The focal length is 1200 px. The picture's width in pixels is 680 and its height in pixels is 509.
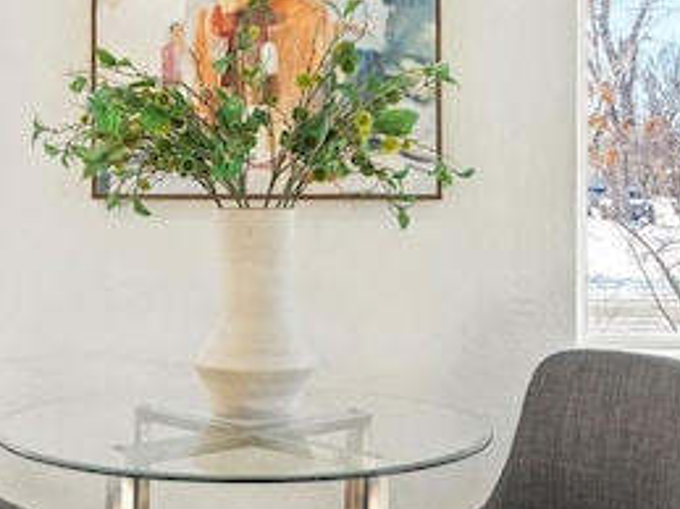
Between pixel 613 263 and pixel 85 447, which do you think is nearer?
pixel 85 447

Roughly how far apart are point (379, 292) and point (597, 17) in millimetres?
862

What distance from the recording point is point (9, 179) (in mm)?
2734

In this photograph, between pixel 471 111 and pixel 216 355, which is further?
pixel 471 111

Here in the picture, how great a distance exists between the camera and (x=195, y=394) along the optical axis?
2.48 metres

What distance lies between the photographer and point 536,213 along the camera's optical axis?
2.75 metres

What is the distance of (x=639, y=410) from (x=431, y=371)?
509 mm

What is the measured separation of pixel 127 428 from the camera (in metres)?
2.21

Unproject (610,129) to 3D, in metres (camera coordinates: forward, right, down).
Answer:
(2.90, 0.65, -0.30)

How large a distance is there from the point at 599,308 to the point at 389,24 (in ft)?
2.80

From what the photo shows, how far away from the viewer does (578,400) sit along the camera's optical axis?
252 centimetres

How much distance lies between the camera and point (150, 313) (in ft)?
9.04

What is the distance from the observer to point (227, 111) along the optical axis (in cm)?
212

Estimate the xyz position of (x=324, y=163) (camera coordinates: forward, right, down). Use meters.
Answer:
(2.20, -0.03, -0.17)

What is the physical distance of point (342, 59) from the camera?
7.35 feet

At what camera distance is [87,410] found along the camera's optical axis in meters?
2.39

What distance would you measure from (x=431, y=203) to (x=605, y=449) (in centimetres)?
67

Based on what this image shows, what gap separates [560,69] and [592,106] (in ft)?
0.64

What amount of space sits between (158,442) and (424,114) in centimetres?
102

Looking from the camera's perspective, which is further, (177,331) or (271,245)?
(177,331)

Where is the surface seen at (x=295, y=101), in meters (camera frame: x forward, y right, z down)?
(2.72, -0.10, -0.35)
